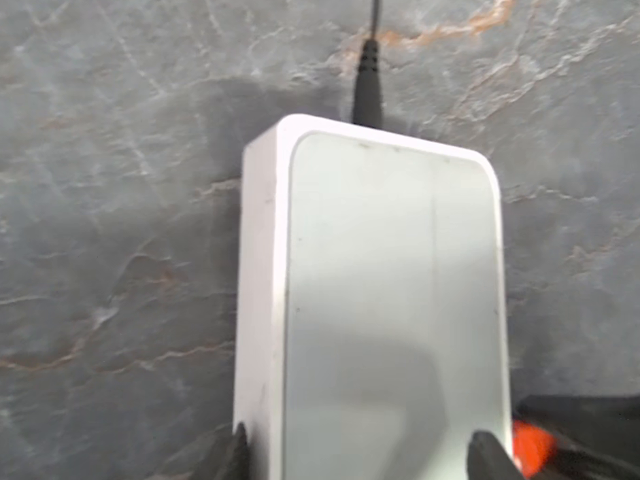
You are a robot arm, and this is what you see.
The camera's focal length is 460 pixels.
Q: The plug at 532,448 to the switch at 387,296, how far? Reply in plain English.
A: Close to 7 centimeters.
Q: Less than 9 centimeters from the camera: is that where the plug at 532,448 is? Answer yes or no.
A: no
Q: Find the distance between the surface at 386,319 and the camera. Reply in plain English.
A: 11 centimeters or so.
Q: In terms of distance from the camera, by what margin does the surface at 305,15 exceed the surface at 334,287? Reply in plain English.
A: That's about 4 centimeters.
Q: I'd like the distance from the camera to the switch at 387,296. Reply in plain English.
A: 11 centimeters or so.
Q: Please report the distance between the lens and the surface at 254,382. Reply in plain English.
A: About 10 centimeters from the camera.
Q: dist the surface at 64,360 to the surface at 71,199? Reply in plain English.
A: 4 centimeters or so.
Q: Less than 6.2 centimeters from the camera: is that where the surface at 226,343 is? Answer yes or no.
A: no
